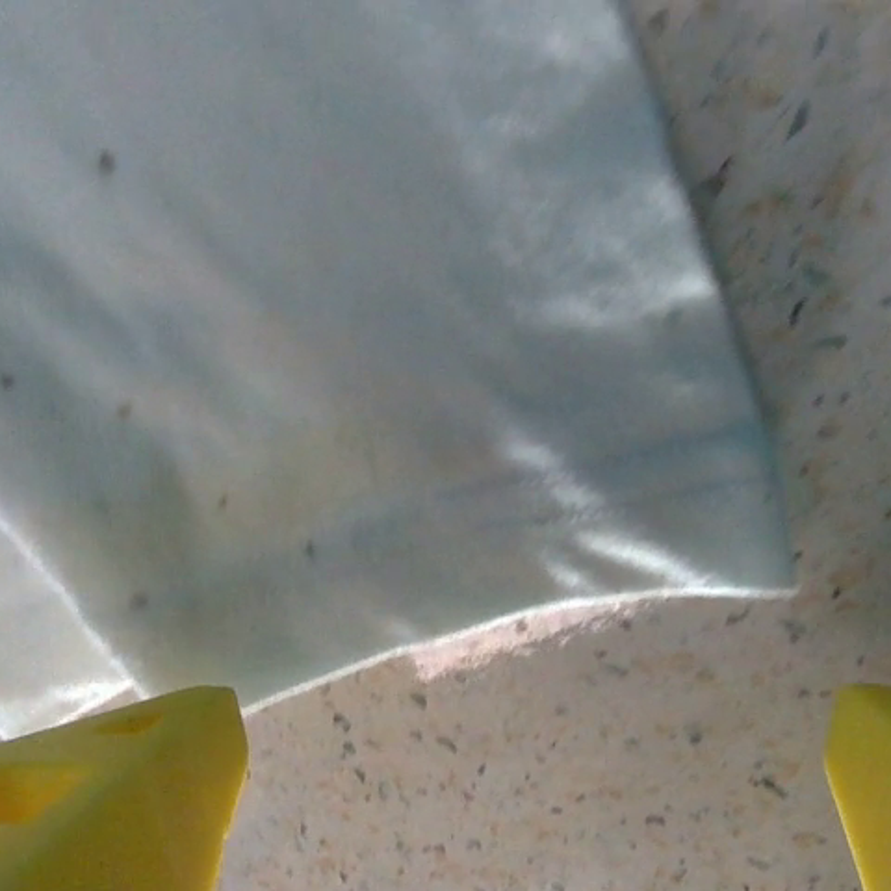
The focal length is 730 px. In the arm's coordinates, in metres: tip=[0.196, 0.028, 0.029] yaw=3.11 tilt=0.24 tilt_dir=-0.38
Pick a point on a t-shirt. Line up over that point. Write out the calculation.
T-shirt: at (353, 335)
Spot straight below the gripper: (563, 626)
Error right in the picture ~ -0.029 m
Error up in the picture ~ 0.045 m
Picture right, in the arm's axes = (cos(yaw), sin(yaw)) = (cos(3.11), sin(3.11)) = (-1.000, 0.032)
Picture up, in the arm's axes = (-sin(yaw), cos(yaw)) = (-0.032, -1.000)
Move = error right * picture right + error up * picture up = -0.029 * (-1.000, 0.032) + 0.045 * (-0.032, -1.000) = (0.028, -0.046) m
Goal = tip + move = (0.196, 0.028) + (0.028, -0.046) = (0.224, -0.018) m
Distance to move = sqrt(0.028**2 + (-0.046)**2) = 0.054 m
Lined up before the move (within 0.02 m)? 0.054 >= 0.02, so no
